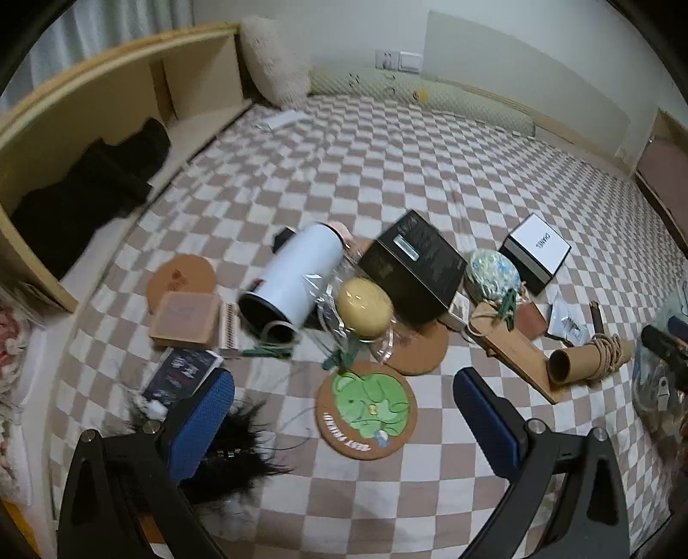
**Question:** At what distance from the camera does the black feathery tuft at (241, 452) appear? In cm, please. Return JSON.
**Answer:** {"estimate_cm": 18.9}

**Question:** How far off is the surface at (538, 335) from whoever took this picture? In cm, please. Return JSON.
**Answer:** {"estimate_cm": 27.9}

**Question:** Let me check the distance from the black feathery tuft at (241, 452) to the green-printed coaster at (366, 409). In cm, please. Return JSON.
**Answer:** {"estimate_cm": 12.1}

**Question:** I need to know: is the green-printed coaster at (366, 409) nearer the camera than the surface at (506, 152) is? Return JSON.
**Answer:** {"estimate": true}

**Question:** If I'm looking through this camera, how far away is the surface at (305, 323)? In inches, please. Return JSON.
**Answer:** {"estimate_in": 11.1}

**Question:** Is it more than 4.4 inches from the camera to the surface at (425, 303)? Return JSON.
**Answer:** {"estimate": true}

